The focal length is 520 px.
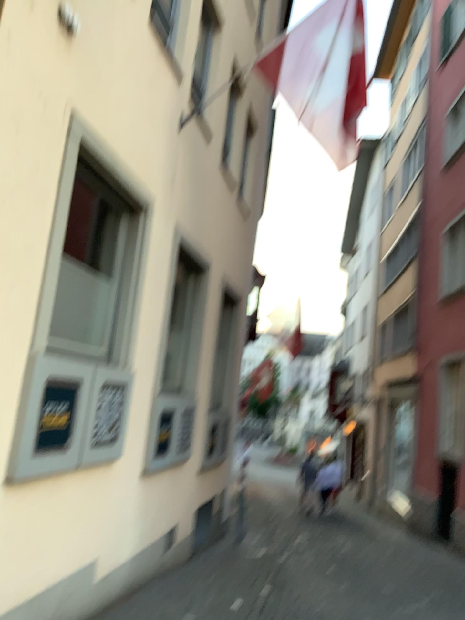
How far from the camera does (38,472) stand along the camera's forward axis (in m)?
3.05

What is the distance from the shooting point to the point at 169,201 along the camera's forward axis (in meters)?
4.89

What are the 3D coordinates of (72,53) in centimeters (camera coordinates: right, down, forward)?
(-97, -152, 316)

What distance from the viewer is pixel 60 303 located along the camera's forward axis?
11.2 ft

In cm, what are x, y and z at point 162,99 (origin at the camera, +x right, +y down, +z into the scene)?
(-62, -183, 466)

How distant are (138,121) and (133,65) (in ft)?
1.34

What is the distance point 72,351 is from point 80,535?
1.37 m

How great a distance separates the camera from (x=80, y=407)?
344 cm

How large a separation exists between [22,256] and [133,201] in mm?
1638

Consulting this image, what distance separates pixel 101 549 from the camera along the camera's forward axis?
13.3 ft

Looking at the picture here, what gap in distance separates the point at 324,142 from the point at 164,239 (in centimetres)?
173

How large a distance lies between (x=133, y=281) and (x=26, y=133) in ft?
5.77

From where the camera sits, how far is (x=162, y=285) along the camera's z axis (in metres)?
4.78

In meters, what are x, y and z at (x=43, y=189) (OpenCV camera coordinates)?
(-1.07, -0.65, 2.95)

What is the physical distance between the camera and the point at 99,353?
377 centimetres

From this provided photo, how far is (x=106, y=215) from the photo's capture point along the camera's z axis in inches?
169

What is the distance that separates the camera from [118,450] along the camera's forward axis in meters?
4.21

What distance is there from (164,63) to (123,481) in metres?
3.71
